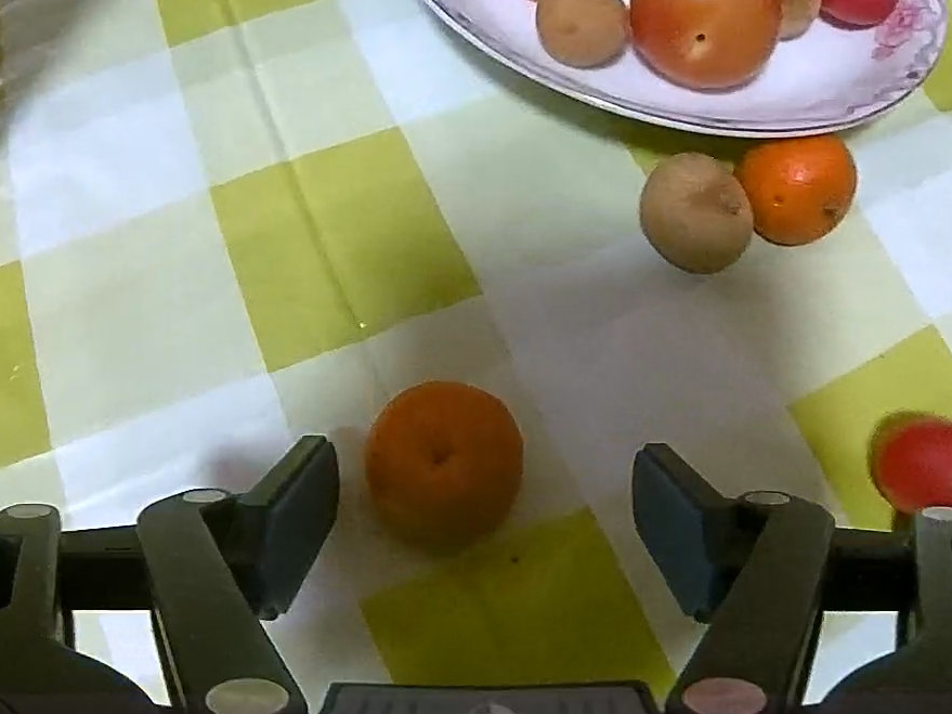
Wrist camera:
the orange width, estimated (meters) = 0.033
the orange distance from lens (meters) = 0.157
